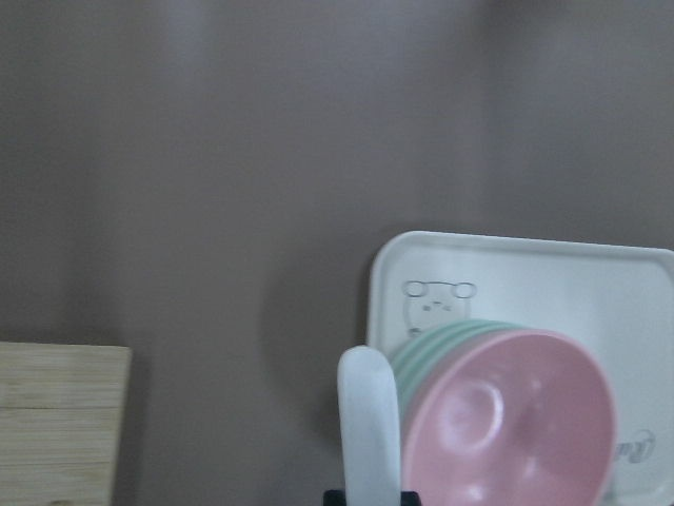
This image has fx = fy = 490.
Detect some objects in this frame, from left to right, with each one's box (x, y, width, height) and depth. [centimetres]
wooden board: [0, 343, 131, 163]; 27.6 cm
white tray: [368, 232, 306, 274]; 41.7 cm
light green bowl: [392, 319, 129, 101]; 28.1 cm
pink bowl: [402, 330, 214, 176]; 33.2 cm

